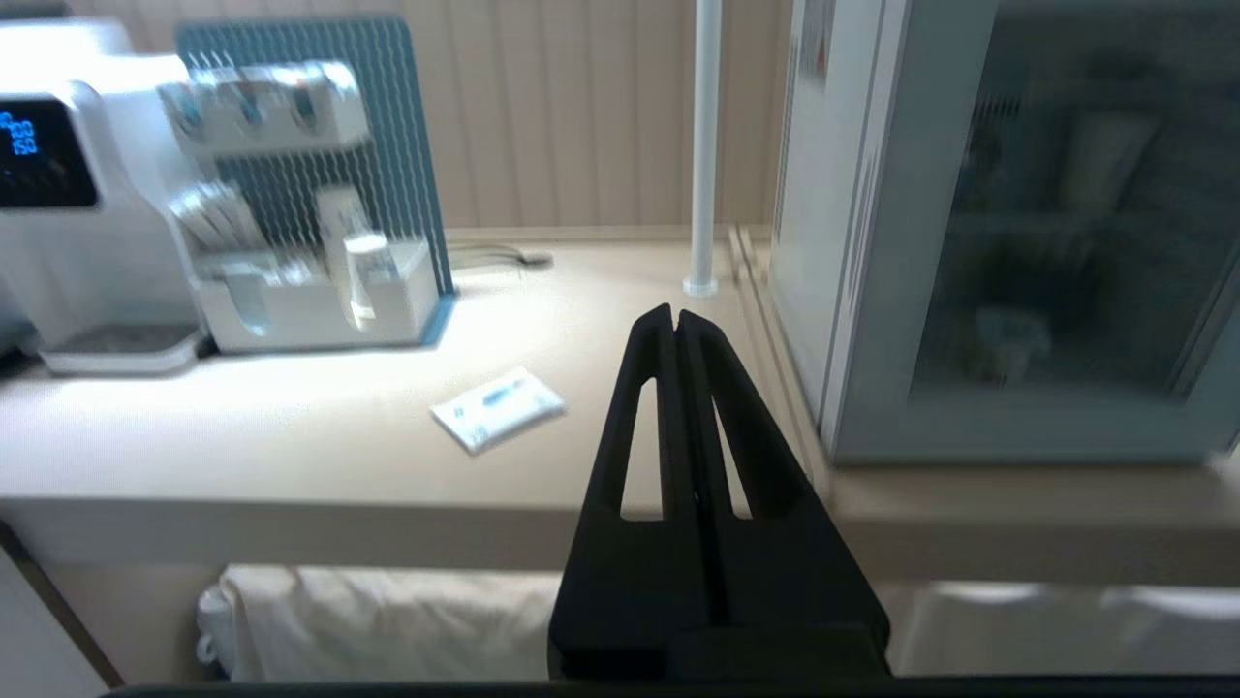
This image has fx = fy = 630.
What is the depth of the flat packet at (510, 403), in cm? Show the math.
True size ≈ 12.6 cm
Edges: (449, 432), (547, 386)
Apparent size = √((547 − 449)² + (432 − 386)²) = 108 px
Distance from the camera = focal length × true size ÷ apparent size = 630 × 12.6 ÷ 108 = 73.5 cm
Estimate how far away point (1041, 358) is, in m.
0.605
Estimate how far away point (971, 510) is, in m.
0.573
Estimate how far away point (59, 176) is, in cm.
73.0
